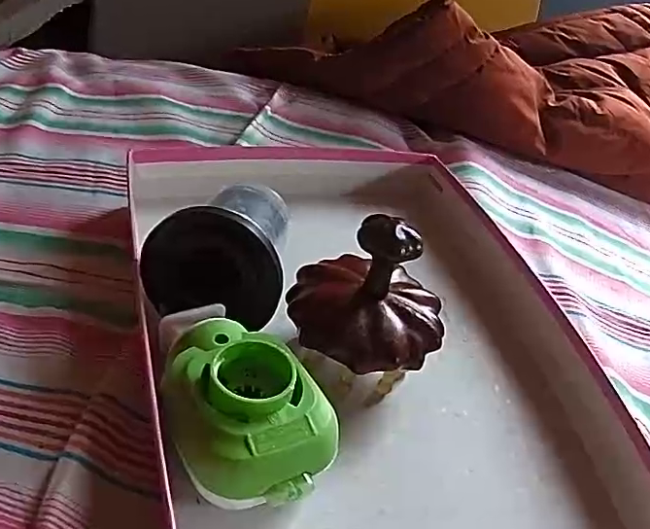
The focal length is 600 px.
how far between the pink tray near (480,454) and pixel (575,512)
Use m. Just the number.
0.048

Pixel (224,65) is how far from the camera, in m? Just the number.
0.558

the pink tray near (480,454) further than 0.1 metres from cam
Yes

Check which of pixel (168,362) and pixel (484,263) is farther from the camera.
pixel (484,263)

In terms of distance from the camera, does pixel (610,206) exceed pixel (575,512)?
Yes

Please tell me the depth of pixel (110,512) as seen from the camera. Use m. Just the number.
0.173

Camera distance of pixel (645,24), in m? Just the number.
0.661

